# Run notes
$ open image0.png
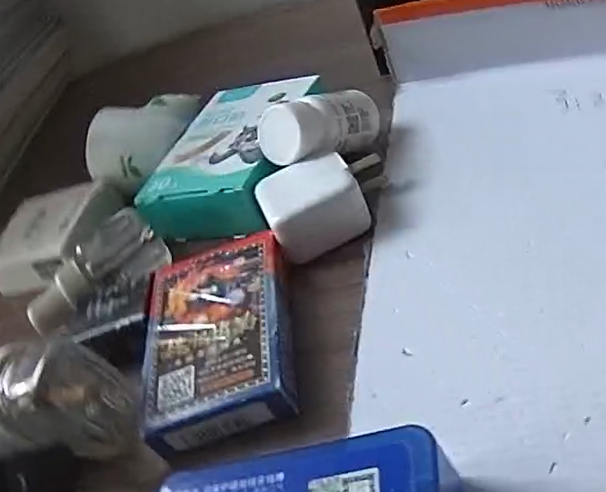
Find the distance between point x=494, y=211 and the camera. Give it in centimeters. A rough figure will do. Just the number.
27
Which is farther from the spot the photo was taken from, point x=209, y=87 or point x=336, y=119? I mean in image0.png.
point x=209, y=87
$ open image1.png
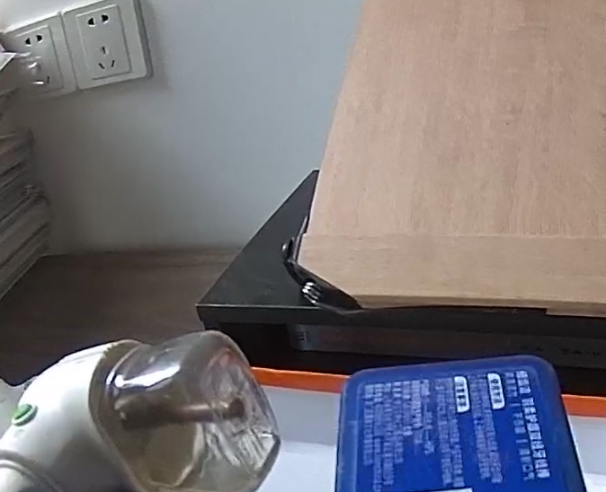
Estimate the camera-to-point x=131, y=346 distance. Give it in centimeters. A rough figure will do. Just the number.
20
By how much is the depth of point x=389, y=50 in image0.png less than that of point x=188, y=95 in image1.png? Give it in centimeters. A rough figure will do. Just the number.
20
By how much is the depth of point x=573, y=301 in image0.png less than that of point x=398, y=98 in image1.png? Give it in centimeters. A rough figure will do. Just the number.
16
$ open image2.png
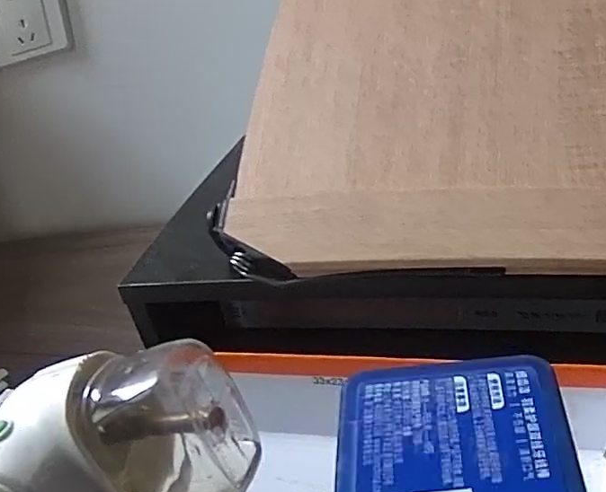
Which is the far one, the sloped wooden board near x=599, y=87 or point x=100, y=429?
sloped wooden board near x=599, y=87
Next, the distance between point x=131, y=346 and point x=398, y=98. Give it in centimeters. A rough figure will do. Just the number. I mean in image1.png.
24
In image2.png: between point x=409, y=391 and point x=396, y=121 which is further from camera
point x=396, y=121
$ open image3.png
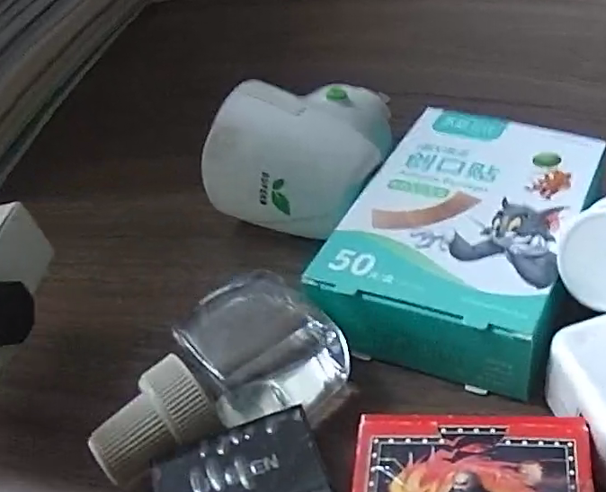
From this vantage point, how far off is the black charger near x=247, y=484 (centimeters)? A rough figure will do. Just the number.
16
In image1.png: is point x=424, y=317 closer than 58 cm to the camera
Yes.
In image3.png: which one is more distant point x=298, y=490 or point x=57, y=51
point x=57, y=51
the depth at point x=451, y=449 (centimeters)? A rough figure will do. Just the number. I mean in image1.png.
13
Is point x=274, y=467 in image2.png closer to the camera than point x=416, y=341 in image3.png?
No.
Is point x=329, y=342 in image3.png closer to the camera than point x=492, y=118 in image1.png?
Yes.
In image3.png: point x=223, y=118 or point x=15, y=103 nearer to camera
point x=223, y=118
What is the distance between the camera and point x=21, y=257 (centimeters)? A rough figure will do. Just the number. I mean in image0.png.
36
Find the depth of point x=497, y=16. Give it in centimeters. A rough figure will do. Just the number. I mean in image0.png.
34
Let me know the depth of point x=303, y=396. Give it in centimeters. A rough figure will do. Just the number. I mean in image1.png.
35
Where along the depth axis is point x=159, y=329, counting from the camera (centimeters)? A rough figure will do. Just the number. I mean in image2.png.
34
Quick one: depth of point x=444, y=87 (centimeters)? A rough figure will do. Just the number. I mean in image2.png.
31
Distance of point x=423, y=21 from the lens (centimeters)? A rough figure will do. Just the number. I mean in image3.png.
39
